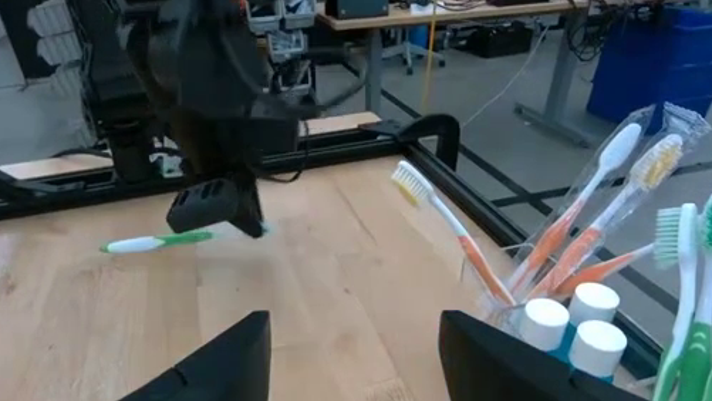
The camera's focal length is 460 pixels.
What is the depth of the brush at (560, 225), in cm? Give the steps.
Actual size ≈ 13.1 cm
Opposite edges: (512, 290), (637, 124)
Size in the image = sqrt((637 - 512)^2 + (290 - 124)^2) = 208 px
Distance = focal length * actual size / size in the image = 460 * 13.1 / 208 = 29.0 cm
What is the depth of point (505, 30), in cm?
381.6
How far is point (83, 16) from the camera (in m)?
0.47
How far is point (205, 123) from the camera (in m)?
0.37
